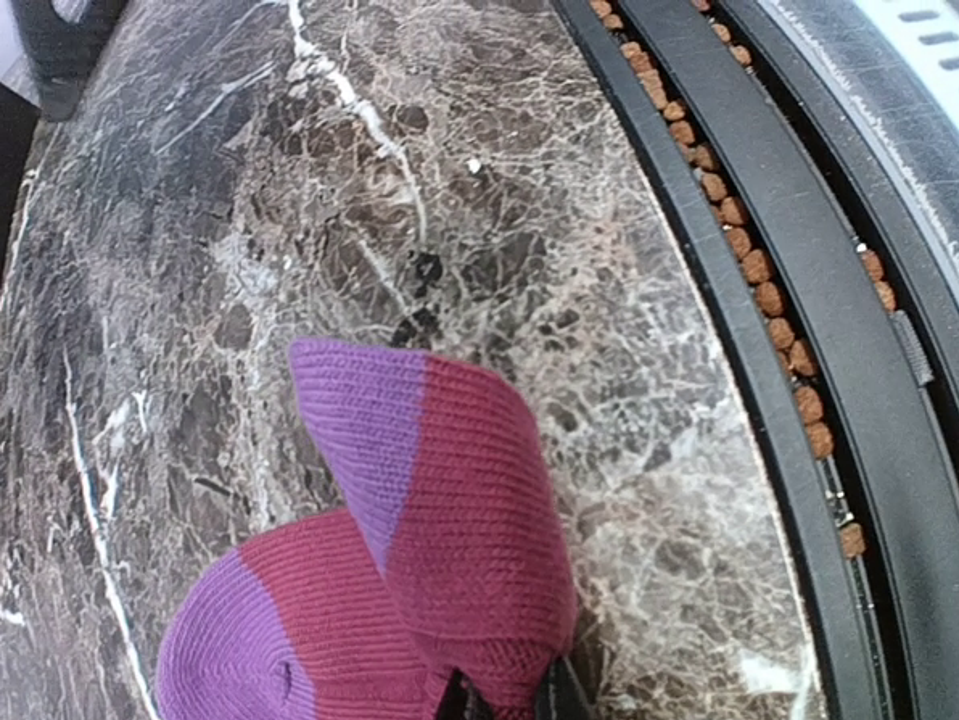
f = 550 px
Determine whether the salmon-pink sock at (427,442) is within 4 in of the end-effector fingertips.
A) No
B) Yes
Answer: B
